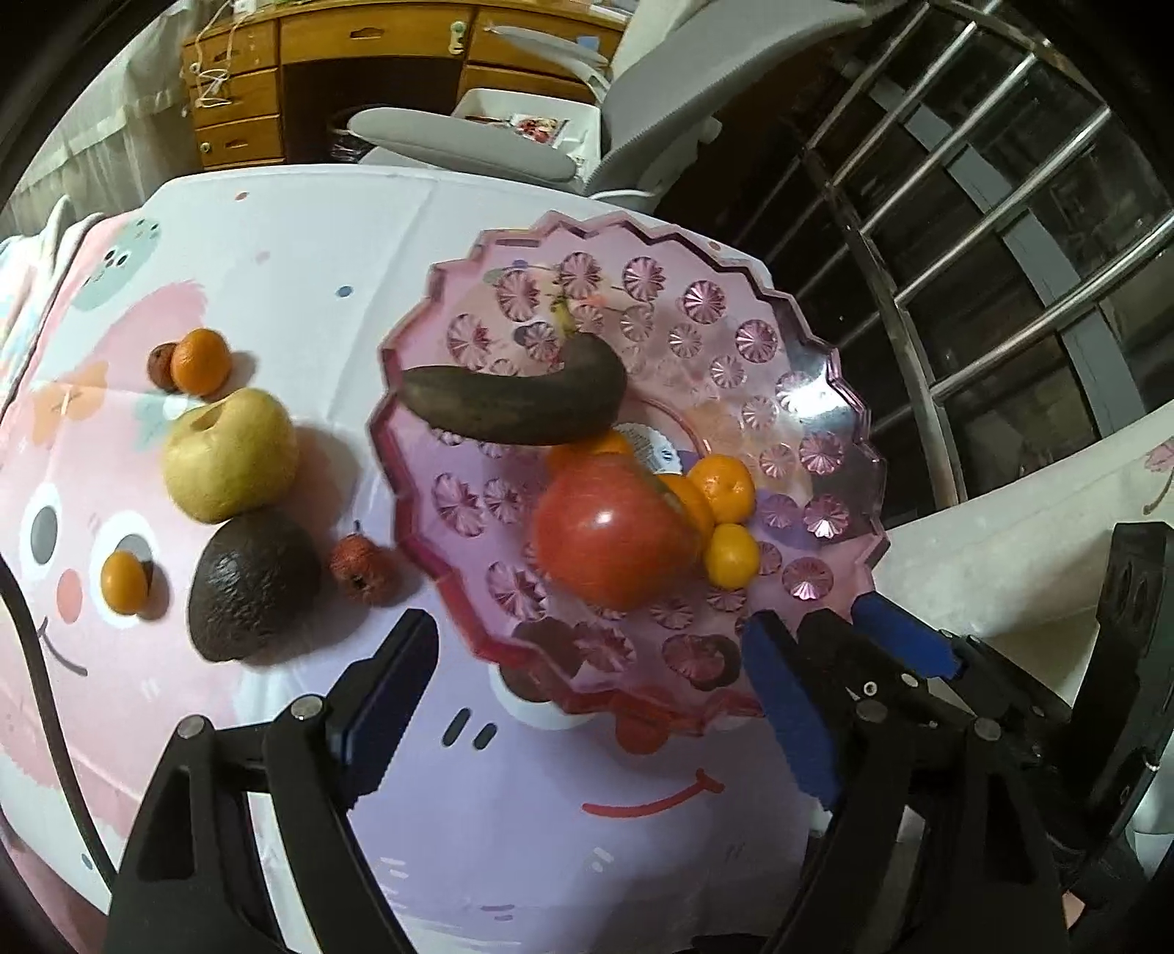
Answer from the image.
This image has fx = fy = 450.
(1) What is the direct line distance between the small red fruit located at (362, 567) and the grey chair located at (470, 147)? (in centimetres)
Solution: 37.3 cm
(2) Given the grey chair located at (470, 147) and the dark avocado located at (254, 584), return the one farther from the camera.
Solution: the grey chair
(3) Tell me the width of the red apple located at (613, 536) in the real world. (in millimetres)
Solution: 64 mm
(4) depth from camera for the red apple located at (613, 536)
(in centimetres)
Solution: 15.7 cm
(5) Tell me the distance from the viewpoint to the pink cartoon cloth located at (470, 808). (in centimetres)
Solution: 18.0 cm
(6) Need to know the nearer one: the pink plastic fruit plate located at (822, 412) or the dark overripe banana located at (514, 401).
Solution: the dark overripe banana
